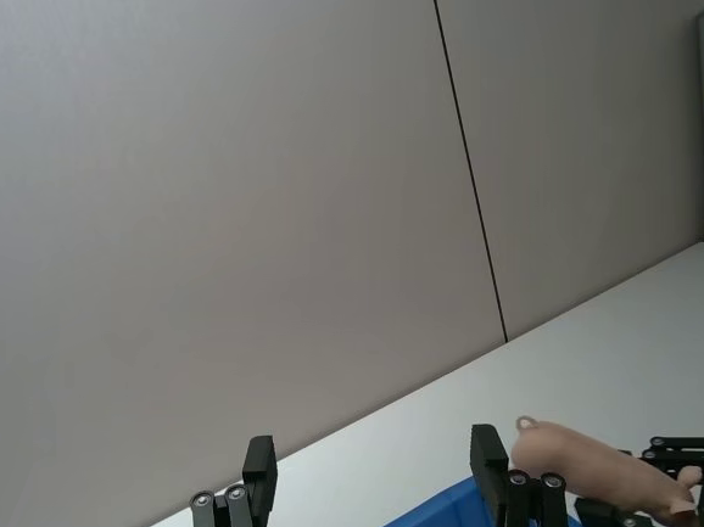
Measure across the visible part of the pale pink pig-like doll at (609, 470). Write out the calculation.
Actual size ≈ 2.5 cm
Edges: (601, 499), (616, 450)
Apparent size = √((616 − 601)² + (499 − 450)²) = 51 px
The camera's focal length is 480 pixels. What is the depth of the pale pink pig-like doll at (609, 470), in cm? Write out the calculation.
Distance = focal length × actual size ÷ apparent size = 480 × 2.5 ÷ 51 = 23.5 cm
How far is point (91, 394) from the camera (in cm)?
48.1
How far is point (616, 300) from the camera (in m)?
0.703
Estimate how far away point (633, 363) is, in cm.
56.0
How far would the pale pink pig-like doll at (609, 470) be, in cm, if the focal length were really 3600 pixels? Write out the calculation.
Distance = focal length × actual size ÷ apparent size = 3600 × 2.5 ÷ 51 = 176.5 cm
